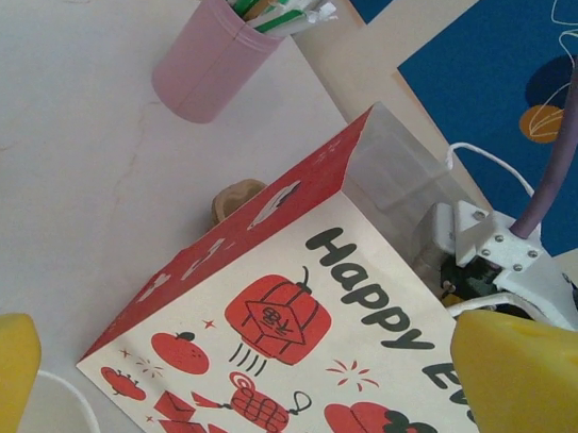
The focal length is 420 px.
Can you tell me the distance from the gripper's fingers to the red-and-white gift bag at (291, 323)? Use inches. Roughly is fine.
About 5 inches

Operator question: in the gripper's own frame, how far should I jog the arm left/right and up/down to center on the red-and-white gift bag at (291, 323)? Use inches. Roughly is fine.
1 inch right, 3 inches down

